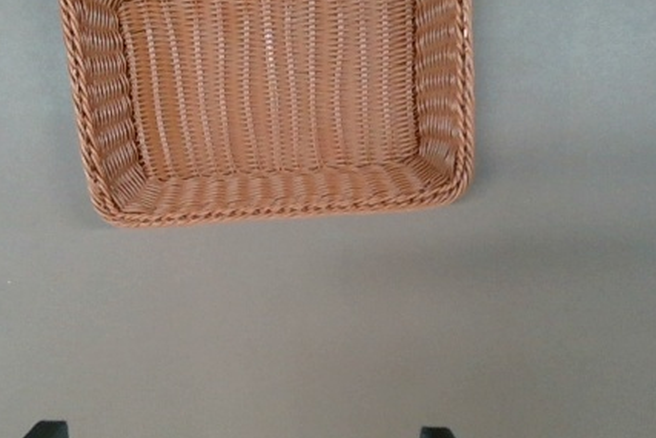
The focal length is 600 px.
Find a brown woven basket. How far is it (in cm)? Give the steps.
Position in the image: (266, 69)
Edge pixels: (72, 87), (471, 56)
Size in the image = sqrt((471 - 72)^2 + (87 - 56)^2) = 400 px
Physical size ≈ 34.6 cm
Depth = focal length * physical size / size in the image = 600 * 34.6 / 400 = 51.9 cm
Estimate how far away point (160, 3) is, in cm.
55.9
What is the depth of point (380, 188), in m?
0.557
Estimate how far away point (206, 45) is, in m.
0.567
